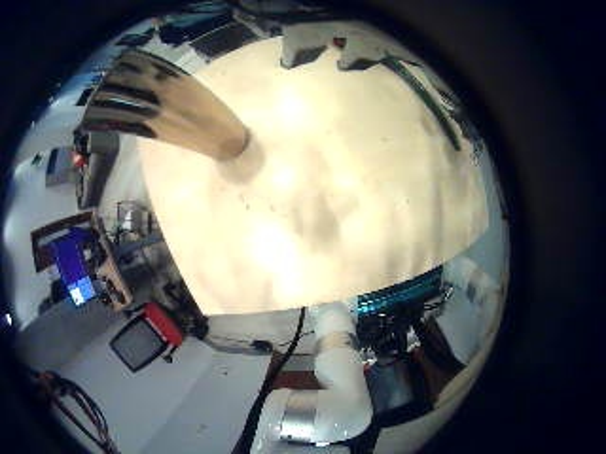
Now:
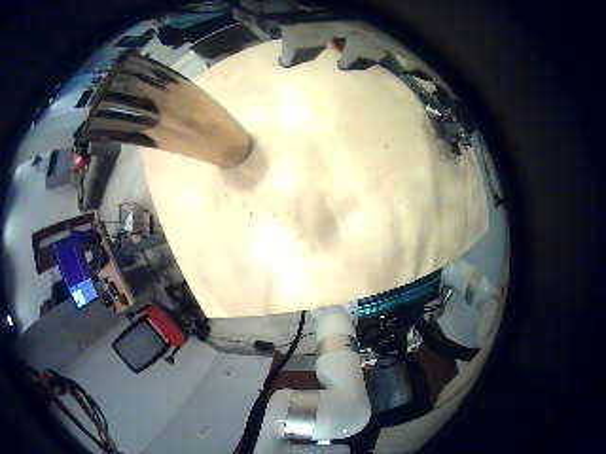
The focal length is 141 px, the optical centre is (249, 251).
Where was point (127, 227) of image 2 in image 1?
[126, 226]
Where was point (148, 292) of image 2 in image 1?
[146, 290]
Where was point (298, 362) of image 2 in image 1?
[298, 361]
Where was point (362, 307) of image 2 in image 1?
[361, 305]
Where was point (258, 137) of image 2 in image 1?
[255, 131]
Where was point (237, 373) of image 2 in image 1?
[235, 372]
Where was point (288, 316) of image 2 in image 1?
[287, 315]
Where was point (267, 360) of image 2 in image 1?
[266, 359]
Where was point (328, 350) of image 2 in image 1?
[327, 349]
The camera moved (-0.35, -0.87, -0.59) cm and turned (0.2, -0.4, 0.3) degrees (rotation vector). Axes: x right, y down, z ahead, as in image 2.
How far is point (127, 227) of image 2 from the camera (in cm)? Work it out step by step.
In image 1: (126, 226)
Lens distortion: too large to triangulate
Depth by eye ≈ 114.6 cm
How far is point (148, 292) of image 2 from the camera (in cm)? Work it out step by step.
In image 1: (146, 290)
Lens distortion: too large to triangulate
Depth by eye ≈ 174.8 cm
